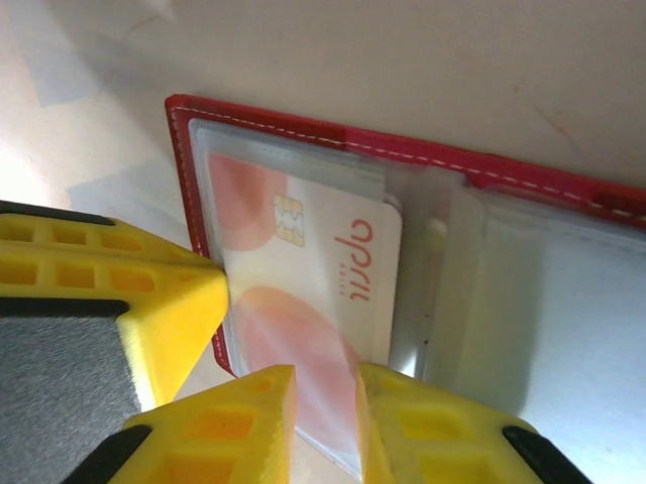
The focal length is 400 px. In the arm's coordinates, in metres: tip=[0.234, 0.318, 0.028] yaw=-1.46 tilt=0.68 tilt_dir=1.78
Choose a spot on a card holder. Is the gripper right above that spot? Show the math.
Card holder: pixel (519, 266)
Going straight down, the gripper lands at: (342, 367)
Error right in the image ≈ 0.031 m
Error up in the image ≈ 0.041 m
Image right, in the arm's axes = (cos(yaw), sin(yaw)) = (cos(-1.46), sin(-1.46)) = (0.111, -0.994)
Image up, in the arm's axes = (-sin(yaw), cos(yaw)) = (0.994, 0.111)
Move = error right * image right + error up * image up = 0.031 * (0.111, -0.994) + 0.041 * (0.994, 0.111) = (0.044, -0.026) m
Target = tip + move = (0.234, 0.318) + (0.044, -0.026) = (0.278, 0.292) m
Length of the move = sqrt(0.044^2 + (-0.026)^2) = 0.051 m
Lined up (within 0.02 m)? 0.051 >= 0.02, so no
